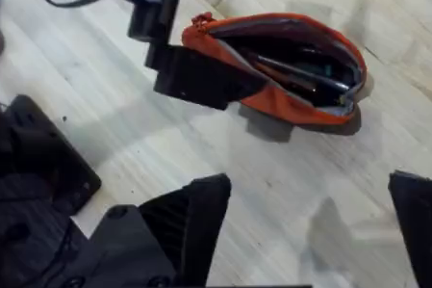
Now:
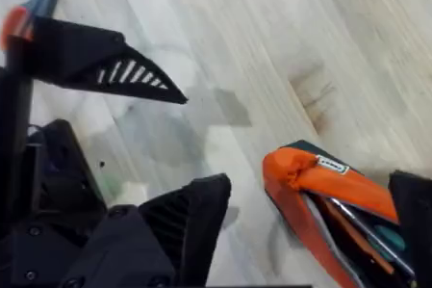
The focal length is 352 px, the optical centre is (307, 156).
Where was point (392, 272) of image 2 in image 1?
[314, 89]
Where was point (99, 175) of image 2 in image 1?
[65, 129]
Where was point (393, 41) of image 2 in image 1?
out of view
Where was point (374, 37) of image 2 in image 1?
out of view
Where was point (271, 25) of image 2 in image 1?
out of view
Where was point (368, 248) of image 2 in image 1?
[290, 79]
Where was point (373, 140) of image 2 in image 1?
[275, 8]
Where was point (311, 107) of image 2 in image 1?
[219, 4]
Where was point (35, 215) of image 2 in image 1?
out of view
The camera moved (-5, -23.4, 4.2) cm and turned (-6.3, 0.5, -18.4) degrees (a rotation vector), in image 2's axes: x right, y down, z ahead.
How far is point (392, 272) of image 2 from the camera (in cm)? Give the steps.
Match in image 1: (314, 89)
Lens distortion: small
Corrected for the turn = (314, 89) rotated by (6.3, -0.5, 18.4) degrees = (339, 54)
Shift in y = 54 - 272 = -218 px
Pixels from centre = 54 - 156 = -102 px
Depth = (focal length * move down - pixels from centre * move ahead) / shift = (352 * (-23.4) - (-102) * 4.2) / (-218) = (-8236.8 - (-428.4)) / (-218) = -7808.4 / (-218) = 35.8 cm
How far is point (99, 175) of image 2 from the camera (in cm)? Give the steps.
Match in image 1: (65, 129)
Lens distortion: small
Corrected for the turn = (65, 129) rotated by (6.3, -0.5, 18.4) degrees = (82, 11)
Shift in y = 11 - 175 = -164 px
Pixels from centre = 11 - 156 = -145 px
Depth = (focal length * move down - pixels from centre * move ahead) / shift = (352 * (-23.4) - (-145) * 4.2) / (-164) = (-8236.8 - (-609)) / (-164) = -7627.8 / (-164) = 46.5 cm
